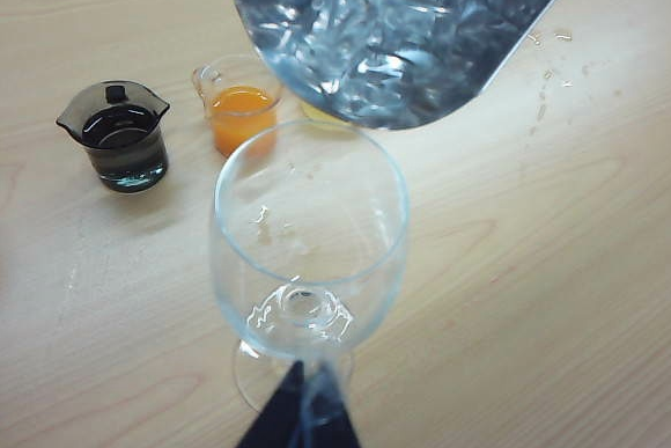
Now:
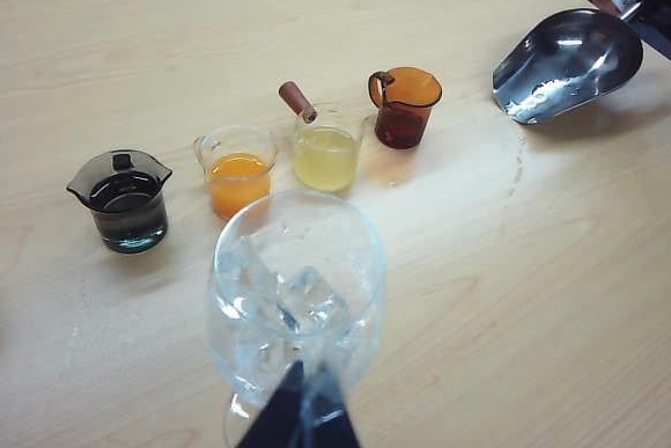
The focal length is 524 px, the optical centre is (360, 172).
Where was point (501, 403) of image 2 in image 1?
[518, 349]
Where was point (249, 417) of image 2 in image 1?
[257, 361]
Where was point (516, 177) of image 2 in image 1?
[539, 115]
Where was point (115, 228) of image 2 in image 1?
[111, 166]
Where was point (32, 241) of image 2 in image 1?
[25, 178]
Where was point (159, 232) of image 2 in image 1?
[158, 169]
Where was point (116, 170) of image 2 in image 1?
[109, 103]
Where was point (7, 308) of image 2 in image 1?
[1, 248]
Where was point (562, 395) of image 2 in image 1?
[582, 341]
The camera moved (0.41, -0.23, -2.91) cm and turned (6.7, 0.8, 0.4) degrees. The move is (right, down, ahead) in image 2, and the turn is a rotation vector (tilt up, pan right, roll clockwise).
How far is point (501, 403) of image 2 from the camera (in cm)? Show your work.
Same point in image 1: (518, 349)
Lens distortion: small
With the camera's turn undone = (518, 349) rotated by (-6.7, -0.8, -0.4) degrees = (519, 418)
Shift in x = 519 − 501 = 18 px
Pixels from centre = 519 − 360 = 159 px
Depth = (focal length × move right − pixels from centre × move ahead) / shift = (524 × 0.41 − 159 × (-2.91)) / 18 = (214.84 − (-462.69)) / 18 = 677.53 / 18 = 37.6 cm
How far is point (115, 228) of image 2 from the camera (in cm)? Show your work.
Same point in image 1: (111, 166)
Lens distortion: small
With the camera's turn undone = (111, 166) rotated by (-6.7, -0.8, -0.4) degrees = (101, 229)
Shift in x = 101 − 115 = -14 px
Pixels from centre = 101 − 360 = -259 px
Depth = (focal length × move right − pixels from centre × move ahead) / shift = (524 × 0.41 − (-259) × (-2.91)) / (-14) = (214.84 − 753.69) / (-14) = -538.85 / (-14) = 38.5 cm
